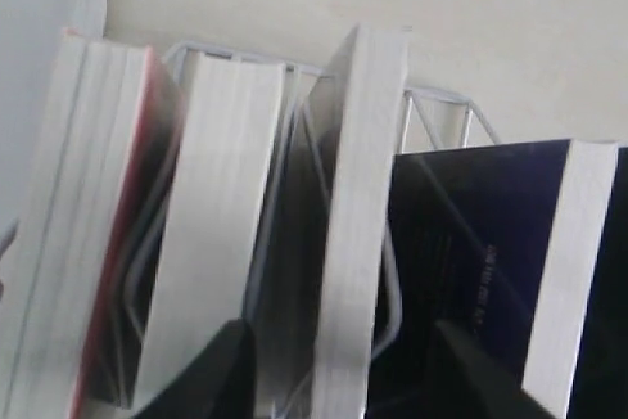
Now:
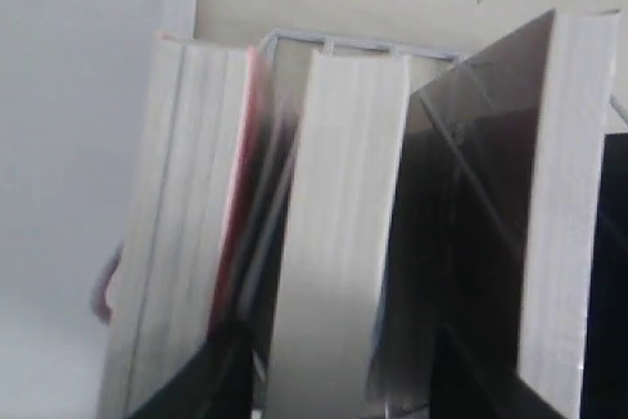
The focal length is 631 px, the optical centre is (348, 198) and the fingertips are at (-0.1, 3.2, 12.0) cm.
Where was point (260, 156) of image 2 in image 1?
[153, 149]
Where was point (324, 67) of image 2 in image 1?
[209, 67]
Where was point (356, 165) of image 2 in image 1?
[233, 154]
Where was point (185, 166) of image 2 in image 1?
[82, 151]
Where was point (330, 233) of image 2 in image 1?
[207, 214]
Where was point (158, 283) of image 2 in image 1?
[51, 254]
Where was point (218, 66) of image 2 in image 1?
[118, 62]
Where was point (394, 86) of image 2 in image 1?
[270, 88]
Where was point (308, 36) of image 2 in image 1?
[216, 50]
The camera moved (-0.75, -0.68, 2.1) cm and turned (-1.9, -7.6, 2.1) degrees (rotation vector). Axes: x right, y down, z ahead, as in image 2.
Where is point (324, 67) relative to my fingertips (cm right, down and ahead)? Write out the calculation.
In image 1: (209, 67)
Lens distortion: small
Without the rotation = (209, 67) rotated by (1.9, 7.6, -2.1) degrees = (289, 52)
Parallax in x = 289 - 324 = -35 px
Pixels from centre = 289 - 348 = -59 px
Depth = (focal length · move right - pixels from centre · move ahead) / parallax = (631 · (-0.75) - (-59) · 2.1) / (-35) = (-473.25 - (-123.9)) / (-35) = -349.35 / (-35) = 10.0 cm
Right of the camera = (x - centre x) · depth / focal length = (324 - 348) · 10.0 / 631 = -0.4 cm
Down from the camera = (y - centre y) · depth / focal length = (67 - 198) · 10.0 / 631 = -2.1 cm
From the fingertips = (right, down, depth) - fingertips = (-0.4, -2.1, 10.0) - (-0.1, 3.2, 12.0) = (-0.3, -5.3, -2.0) cm
Would the fingertips close on that exact spot? no
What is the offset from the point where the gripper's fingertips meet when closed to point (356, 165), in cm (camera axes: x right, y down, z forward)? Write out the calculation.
In image 1: (233, 154)
Lens distortion: small
Without the rotation = (233, 154) rotated by (1.9, 7.6, -2.1) degrees = (316, 136)
Parallax in x = 316 - 356 = -40 px
Pixels from centre = 316 - 348 = -32 px
Depth = (focal length · move right - pixels from centre · move ahead) / parallax = (631 · (-0.75) - (-32) · 2.1) / (-40) = (-473.25 - (-67.2)) / (-40) = -406.05 / (-40) = 10.2 cm
Right of the camera = (x - centre x) · depth / focal length = (356 - 348) · 10.2 / 631 = 0.1 cm
Down from the camera = (y - centre y) · depth / focal length = (165 - 198) · 10.2 / 631 = -0.5 cm
From the fingertips = (right, down, depth) - fingertips = (0.1, -0.5, 10.2) - (-0.1, 3.2, 12.0) = (0.2, -3.7, -1.8) cm
Would the fingertips close on that exact spot? no
